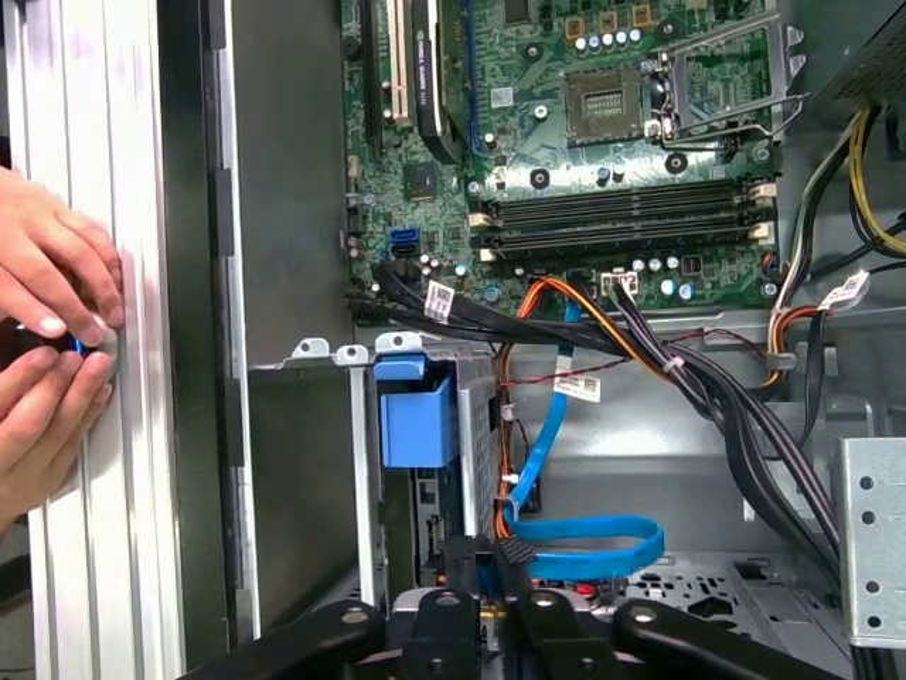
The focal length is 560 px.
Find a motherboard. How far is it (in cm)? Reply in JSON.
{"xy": [514, 149], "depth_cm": 33.2}
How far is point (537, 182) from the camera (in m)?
0.328
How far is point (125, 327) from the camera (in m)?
0.419
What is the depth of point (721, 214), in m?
0.296
